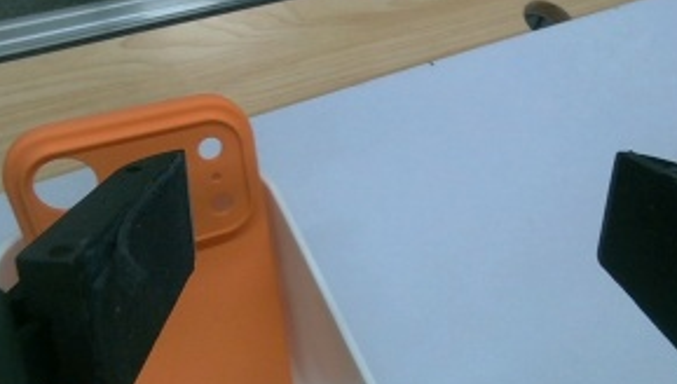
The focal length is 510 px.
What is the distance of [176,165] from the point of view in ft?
0.295

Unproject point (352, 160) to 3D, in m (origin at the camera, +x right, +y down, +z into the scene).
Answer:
(0.009, -0.020, 0.315)

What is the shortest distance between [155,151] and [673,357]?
31.0 cm

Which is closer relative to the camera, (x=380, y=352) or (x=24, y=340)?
(x=24, y=340)

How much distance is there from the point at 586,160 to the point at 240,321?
26.9 cm

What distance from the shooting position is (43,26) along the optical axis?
111.9 cm

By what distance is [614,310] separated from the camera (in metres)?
0.304

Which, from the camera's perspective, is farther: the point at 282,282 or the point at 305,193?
the point at 305,193

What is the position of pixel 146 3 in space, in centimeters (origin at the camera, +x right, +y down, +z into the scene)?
(-44.9, -44.1, 117.3)

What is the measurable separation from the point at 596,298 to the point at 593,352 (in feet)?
0.107

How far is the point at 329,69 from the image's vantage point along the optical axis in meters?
0.368

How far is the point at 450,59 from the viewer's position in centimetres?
36.6

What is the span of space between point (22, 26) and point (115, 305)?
129.1cm

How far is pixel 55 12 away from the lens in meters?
1.126

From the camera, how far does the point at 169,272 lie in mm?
87

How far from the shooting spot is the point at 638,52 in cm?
41.0

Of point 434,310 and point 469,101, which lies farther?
point 469,101
